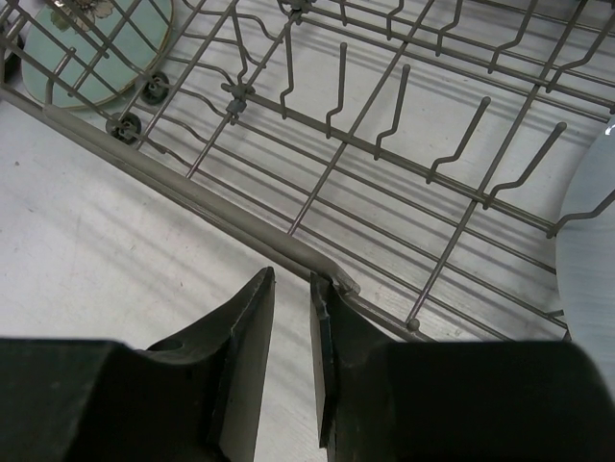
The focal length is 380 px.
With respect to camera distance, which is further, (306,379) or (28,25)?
(28,25)

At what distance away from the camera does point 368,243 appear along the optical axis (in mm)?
311

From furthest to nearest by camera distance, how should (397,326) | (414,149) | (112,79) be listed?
(112,79)
(414,149)
(397,326)

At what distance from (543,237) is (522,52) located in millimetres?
164

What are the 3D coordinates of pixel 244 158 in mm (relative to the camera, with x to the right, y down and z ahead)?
(-60, -74, 357)

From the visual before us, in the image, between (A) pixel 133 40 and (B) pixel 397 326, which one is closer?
(B) pixel 397 326

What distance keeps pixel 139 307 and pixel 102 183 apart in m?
0.143

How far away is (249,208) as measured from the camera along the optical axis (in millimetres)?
343

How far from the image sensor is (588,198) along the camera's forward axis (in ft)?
0.794

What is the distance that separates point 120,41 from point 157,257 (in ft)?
0.864

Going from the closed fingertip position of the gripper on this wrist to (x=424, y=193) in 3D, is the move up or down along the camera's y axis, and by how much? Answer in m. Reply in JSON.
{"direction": "up", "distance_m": 0.052}

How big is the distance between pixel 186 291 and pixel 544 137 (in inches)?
12.91

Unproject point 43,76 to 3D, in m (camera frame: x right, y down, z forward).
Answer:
(-0.307, -0.186, 0.432)

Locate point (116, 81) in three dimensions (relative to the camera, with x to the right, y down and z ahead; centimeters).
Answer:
(-20.7, -16.8, 40.3)

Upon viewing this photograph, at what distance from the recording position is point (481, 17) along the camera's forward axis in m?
0.338

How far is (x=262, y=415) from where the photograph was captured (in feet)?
0.962

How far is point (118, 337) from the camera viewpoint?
33.9cm

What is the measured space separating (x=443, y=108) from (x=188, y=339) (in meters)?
0.316

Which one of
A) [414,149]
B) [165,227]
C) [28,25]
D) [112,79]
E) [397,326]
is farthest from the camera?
[28,25]

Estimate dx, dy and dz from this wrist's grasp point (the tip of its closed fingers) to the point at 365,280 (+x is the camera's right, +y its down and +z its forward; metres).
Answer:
(0.053, 0.019, 0.154)

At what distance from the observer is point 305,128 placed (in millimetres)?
351

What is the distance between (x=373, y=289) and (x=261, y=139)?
6.88 inches

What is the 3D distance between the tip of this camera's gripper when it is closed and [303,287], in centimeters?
16.6

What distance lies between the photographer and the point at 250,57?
0.375 m

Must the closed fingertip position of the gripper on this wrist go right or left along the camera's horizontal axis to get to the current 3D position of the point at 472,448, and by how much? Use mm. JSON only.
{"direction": "right", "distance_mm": 20}

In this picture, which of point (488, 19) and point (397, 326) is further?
point (488, 19)

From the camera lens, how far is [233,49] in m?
0.397
